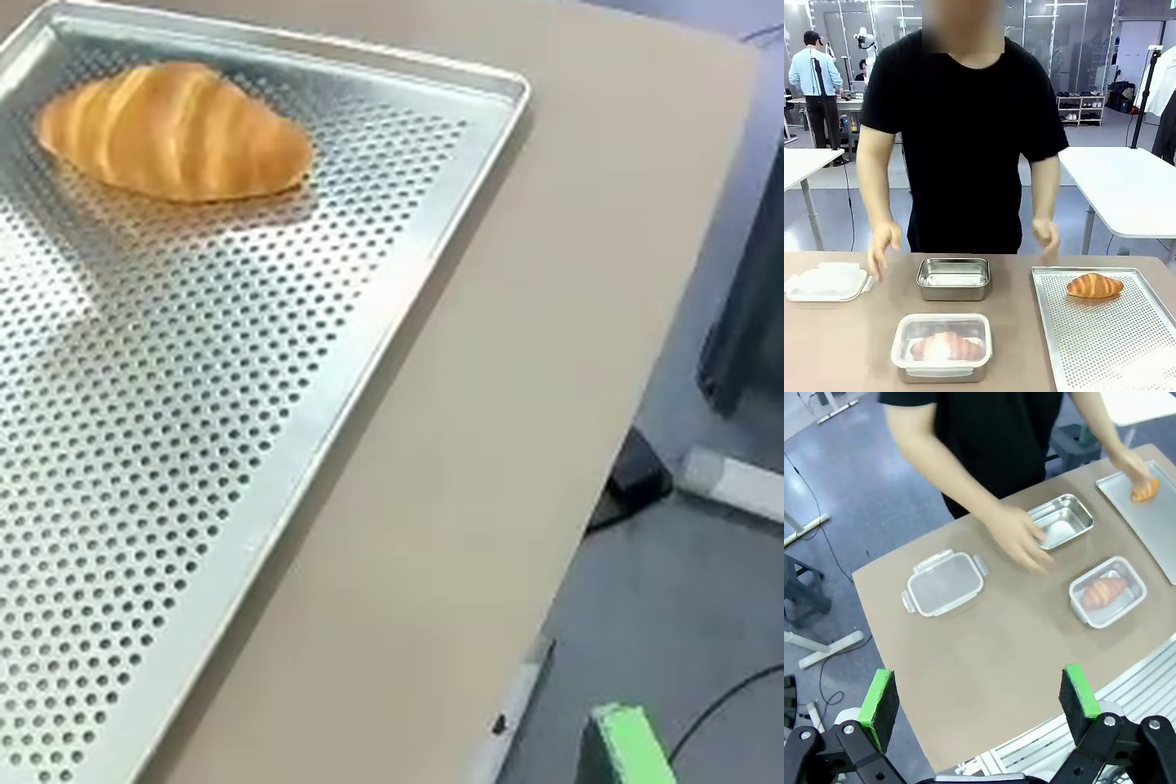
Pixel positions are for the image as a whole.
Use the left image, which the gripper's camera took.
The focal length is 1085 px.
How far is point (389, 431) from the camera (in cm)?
41.7
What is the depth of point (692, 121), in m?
0.474
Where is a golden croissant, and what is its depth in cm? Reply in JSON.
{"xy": [175, 130], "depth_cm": 47.7}
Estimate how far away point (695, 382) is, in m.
1.401
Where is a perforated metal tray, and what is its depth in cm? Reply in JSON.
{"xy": [52, 467], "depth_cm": 44.1}
